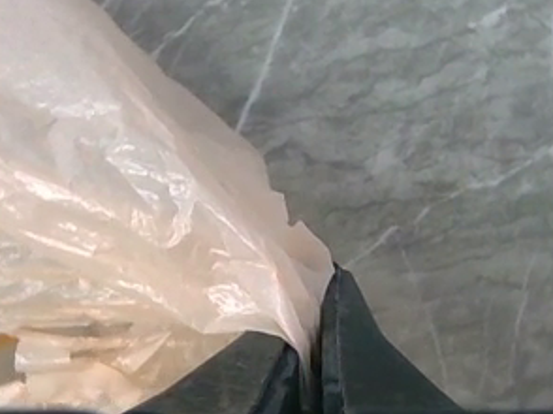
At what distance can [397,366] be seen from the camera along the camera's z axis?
0.09 metres

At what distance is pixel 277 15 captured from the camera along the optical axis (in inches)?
13.56

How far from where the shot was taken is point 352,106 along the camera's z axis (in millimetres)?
319

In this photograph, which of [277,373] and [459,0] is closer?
[277,373]

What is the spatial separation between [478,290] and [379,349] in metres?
0.19

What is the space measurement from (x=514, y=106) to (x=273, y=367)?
0.23m

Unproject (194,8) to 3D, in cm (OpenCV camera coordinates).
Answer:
(-3.9, -9.6, 36.2)

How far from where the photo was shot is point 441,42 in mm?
313

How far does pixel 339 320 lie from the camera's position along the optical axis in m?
0.11

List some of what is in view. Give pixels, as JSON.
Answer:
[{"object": "film", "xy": [204, 238]}]

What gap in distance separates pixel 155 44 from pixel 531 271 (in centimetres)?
20.7

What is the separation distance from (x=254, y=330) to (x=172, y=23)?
0.28 m

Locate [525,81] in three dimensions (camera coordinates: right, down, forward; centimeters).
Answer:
(10.3, -5.2, 29.5)

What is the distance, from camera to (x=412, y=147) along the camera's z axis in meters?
0.30

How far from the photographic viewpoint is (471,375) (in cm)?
27.3

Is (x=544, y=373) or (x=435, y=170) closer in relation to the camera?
(x=544, y=373)

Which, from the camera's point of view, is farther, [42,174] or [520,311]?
[520,311]

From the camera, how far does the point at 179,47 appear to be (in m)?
0.36
